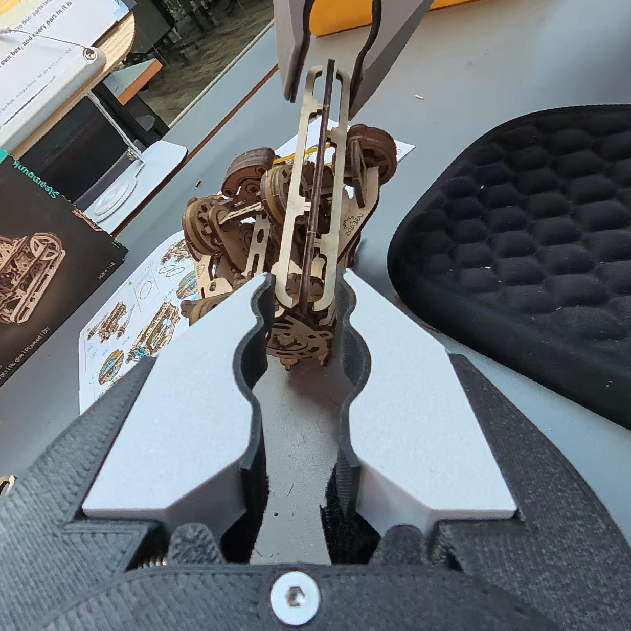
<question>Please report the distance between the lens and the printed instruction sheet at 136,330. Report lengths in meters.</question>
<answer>0.319 m.</answer>
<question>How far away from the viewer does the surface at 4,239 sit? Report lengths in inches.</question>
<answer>14.2 in.</answer>
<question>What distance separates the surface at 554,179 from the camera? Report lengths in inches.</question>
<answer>7.0 in.</answer>
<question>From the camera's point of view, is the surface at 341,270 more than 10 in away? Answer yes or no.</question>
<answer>No.</answer>
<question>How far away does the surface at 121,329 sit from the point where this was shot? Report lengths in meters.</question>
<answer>0.333 m.</answer>
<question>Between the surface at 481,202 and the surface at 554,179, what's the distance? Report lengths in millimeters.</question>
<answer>29 mm.</answer>
